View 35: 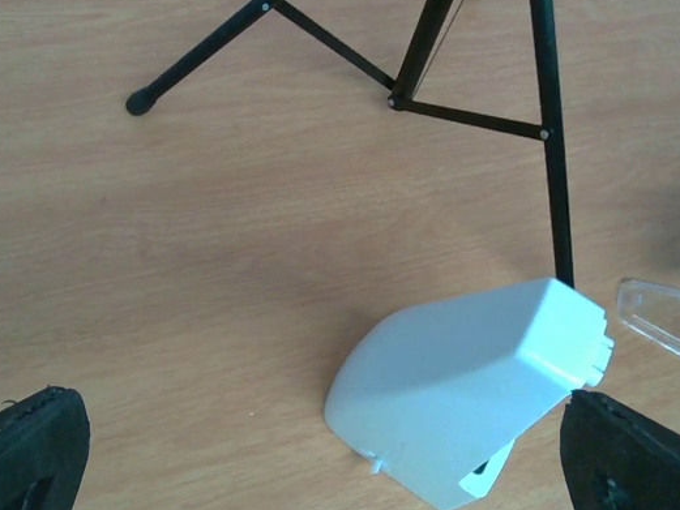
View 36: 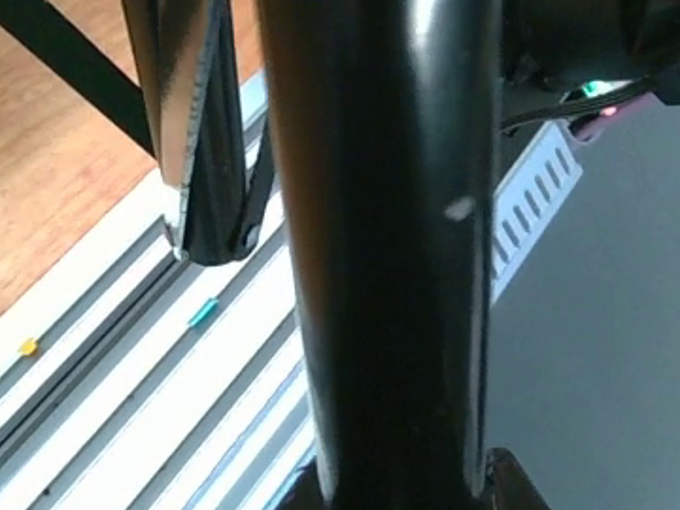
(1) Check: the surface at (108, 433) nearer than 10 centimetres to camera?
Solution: nope
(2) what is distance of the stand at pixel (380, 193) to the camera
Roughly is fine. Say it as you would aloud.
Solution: five centimetres
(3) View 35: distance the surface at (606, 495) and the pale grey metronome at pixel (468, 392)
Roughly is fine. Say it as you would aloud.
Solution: fourteen centimetres
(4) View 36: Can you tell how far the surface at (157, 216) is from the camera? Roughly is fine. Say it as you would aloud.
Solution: twenty-six centimetres
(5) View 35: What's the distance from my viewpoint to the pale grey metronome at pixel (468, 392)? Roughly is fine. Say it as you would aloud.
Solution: twenty-two centimetres
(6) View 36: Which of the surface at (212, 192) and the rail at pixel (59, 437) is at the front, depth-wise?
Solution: the surface at (212, 192)
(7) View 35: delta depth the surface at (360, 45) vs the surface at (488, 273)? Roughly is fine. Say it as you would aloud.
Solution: eight centimetres
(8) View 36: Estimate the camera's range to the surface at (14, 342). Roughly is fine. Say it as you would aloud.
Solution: twenty-four centimetres
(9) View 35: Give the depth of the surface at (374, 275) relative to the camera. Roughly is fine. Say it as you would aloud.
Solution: forty-one centimetres
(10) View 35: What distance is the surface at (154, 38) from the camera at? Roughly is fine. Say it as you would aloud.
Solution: forty-seven centimetres
